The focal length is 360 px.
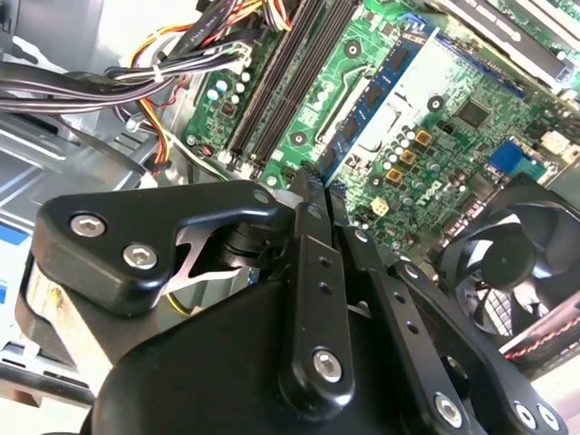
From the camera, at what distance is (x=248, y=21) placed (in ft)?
0.71

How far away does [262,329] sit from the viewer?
7.3 centimetres

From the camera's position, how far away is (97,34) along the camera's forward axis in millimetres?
265

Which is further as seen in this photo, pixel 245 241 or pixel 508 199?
pixel 508 199

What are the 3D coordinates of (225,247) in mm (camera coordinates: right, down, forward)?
(-19, 10, 109)

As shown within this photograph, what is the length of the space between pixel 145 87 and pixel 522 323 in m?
0.25

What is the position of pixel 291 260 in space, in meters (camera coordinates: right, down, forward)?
(0.001, 0.012, 0.094)

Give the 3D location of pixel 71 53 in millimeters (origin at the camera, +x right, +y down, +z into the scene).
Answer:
(-165, -124, 271)

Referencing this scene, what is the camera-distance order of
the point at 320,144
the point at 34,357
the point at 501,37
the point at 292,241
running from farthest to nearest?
the point at 320,144, the point at 34,357, the point at 501,37, the point at 292,241

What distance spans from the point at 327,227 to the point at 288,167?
0.600 ft

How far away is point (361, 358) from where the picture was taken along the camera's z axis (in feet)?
0.25

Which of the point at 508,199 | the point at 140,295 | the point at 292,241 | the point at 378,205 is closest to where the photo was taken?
the point at 140,295

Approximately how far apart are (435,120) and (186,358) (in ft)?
0.88

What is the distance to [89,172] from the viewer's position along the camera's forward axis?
20.5cm

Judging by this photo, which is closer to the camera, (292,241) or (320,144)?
(292,241)

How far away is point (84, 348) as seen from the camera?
2.66 inches

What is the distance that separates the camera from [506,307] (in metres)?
0.21

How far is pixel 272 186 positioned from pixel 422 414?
0.25m

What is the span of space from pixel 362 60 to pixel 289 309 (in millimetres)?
223

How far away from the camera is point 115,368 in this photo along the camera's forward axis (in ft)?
0.18

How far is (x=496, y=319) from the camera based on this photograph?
0.707 feet

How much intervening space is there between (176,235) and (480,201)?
0.29 metres

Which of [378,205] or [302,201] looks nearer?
[302,201]
